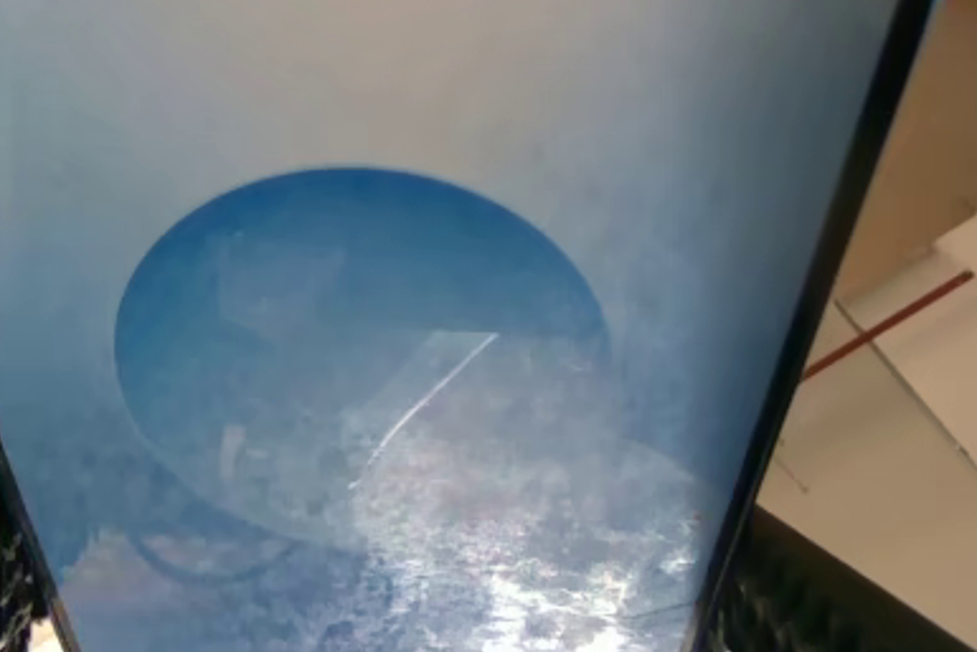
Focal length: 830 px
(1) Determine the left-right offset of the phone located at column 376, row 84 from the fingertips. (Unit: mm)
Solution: 1 millimetre to the right
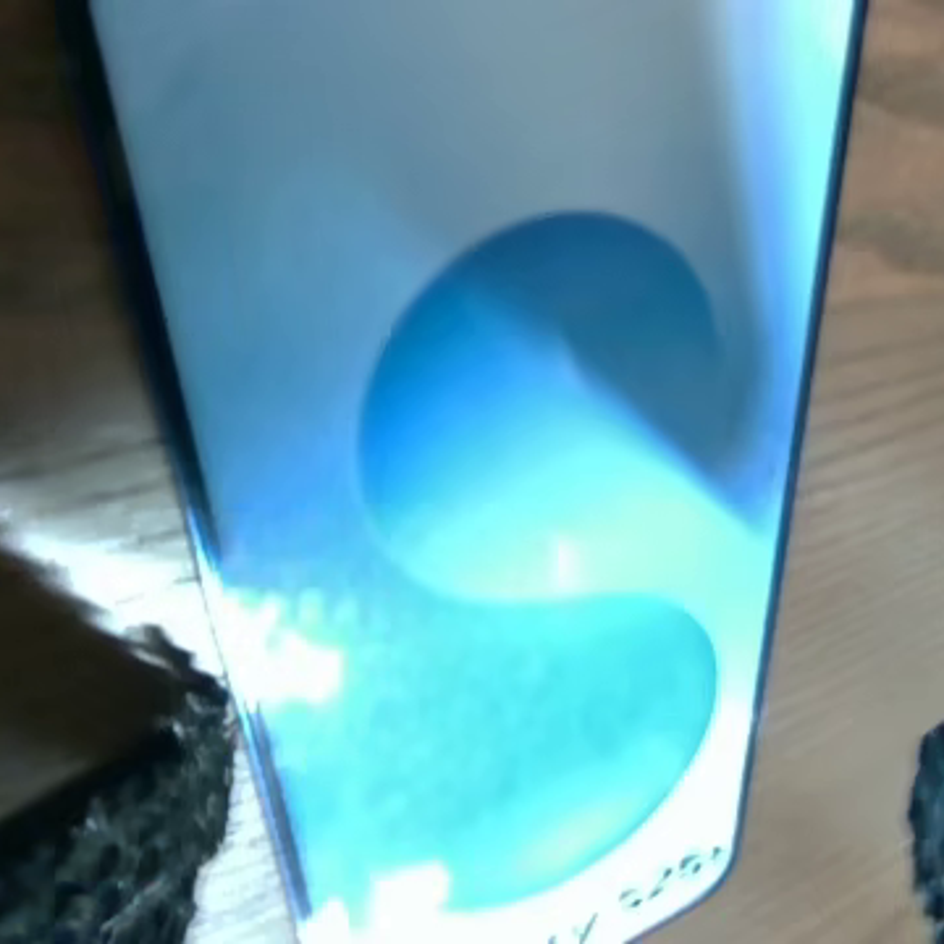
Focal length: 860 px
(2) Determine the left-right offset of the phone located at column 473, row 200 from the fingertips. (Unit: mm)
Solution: 7 millimetres to the left
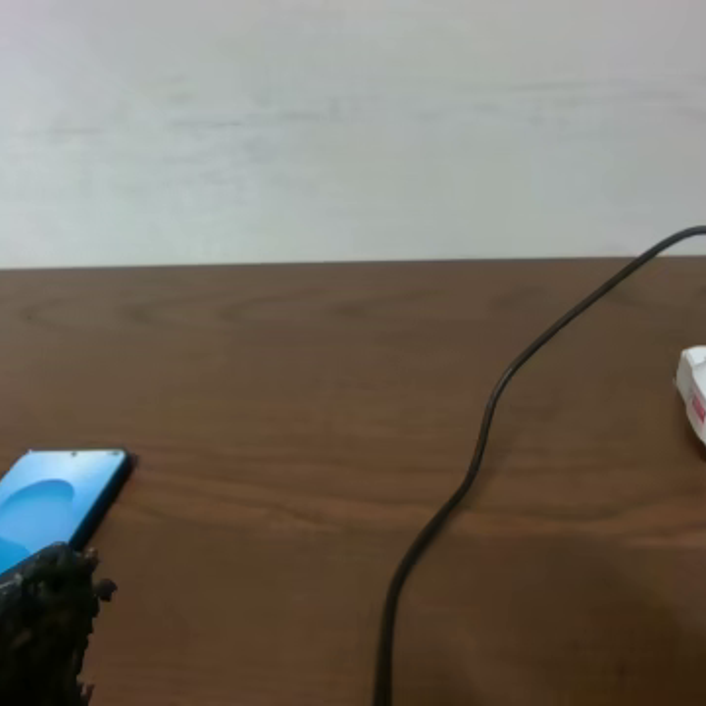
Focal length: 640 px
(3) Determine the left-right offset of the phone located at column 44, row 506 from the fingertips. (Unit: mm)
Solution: 185 millimetres to the left
